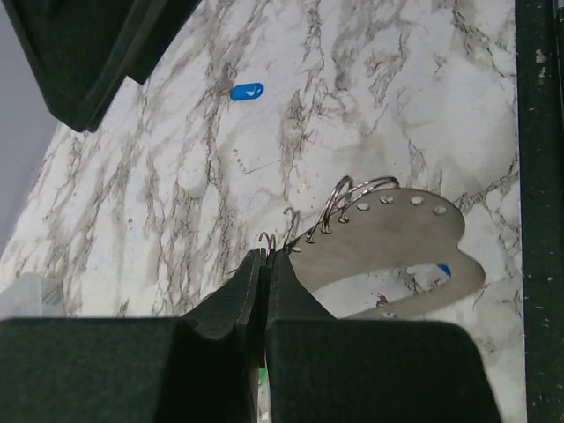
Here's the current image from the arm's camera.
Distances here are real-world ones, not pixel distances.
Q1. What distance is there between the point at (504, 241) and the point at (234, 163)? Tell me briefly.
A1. Close to 0.271 metres.

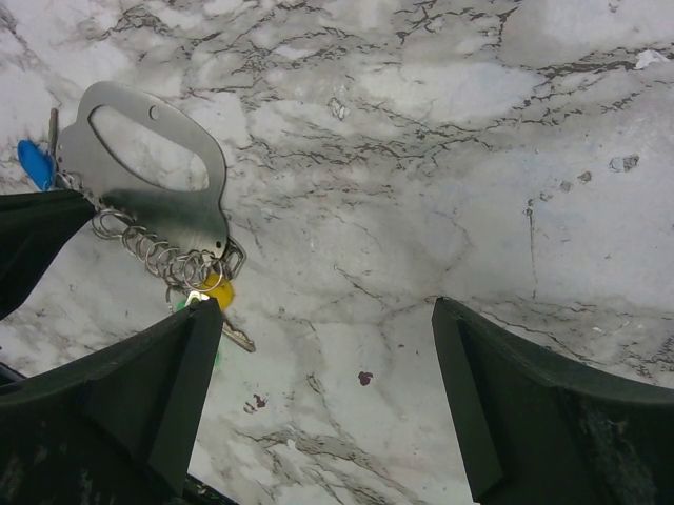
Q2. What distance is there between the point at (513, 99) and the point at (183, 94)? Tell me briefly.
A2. Close to 0.176 metres.

